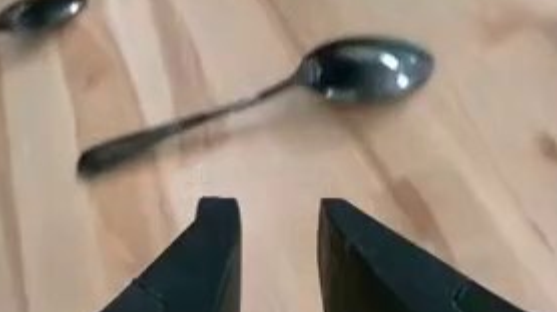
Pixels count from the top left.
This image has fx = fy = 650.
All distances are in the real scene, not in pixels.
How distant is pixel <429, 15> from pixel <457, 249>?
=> Estimated: 14.1cm.
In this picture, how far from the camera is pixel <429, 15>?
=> Pixel <429, 15> sits about 36.2cm away.
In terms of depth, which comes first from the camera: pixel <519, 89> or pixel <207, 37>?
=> Pixel <519, 89>, by the look of it.
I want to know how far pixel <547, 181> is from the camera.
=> Close to 29.0cm.
